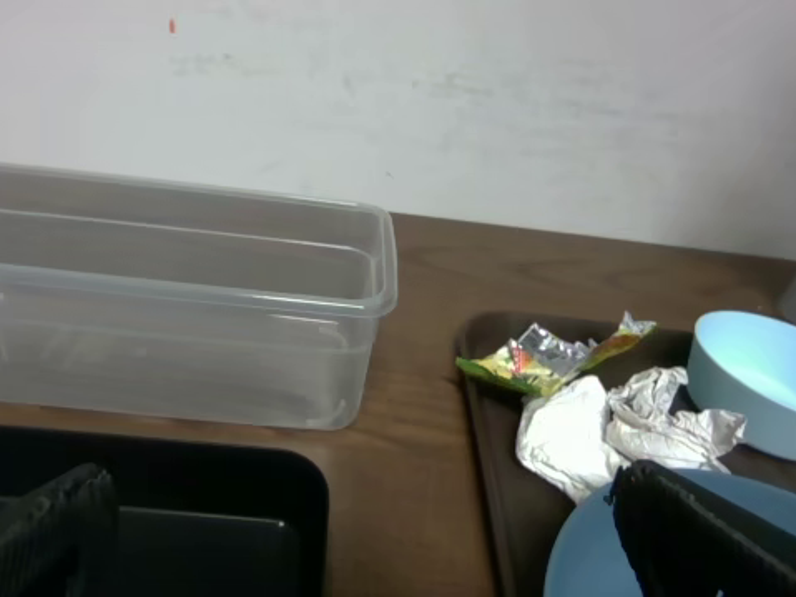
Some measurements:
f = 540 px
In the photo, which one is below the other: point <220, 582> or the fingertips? Point <220, 582>
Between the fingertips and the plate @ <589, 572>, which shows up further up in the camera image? The fingertips
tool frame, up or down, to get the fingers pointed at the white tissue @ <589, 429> down
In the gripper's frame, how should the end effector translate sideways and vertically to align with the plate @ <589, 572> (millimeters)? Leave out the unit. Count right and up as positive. 101, -140
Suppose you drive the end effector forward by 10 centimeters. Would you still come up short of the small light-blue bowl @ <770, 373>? Yep
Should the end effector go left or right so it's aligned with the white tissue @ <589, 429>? right
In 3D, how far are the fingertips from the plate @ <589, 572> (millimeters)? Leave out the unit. 194
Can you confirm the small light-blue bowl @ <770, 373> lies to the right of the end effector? Yep
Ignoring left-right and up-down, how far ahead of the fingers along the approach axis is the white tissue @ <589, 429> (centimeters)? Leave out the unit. 17.8
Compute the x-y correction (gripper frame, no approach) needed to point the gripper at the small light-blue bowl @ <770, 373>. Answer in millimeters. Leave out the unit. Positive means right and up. 307, -153
